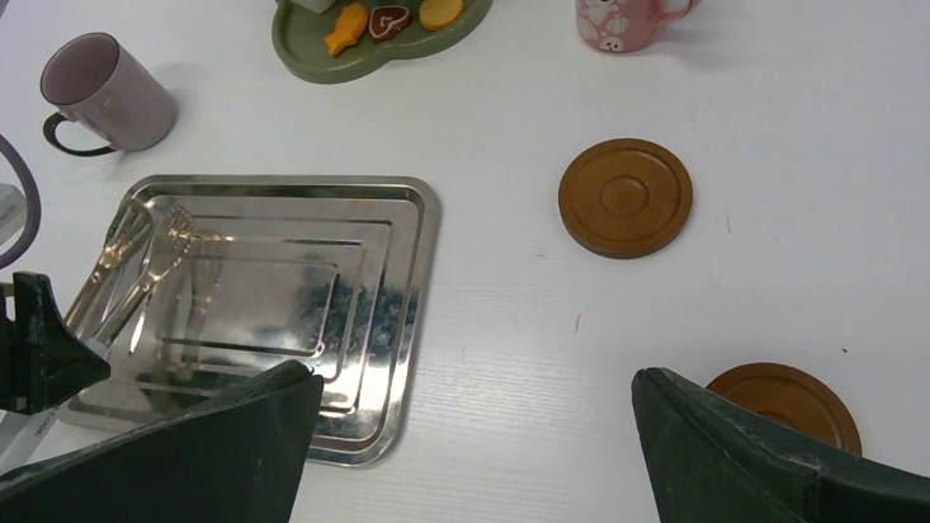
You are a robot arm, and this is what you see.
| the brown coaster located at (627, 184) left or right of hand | Right. |
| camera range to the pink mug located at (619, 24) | 18.9 inches. |
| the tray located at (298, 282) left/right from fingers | Left by 6.6 inches. |
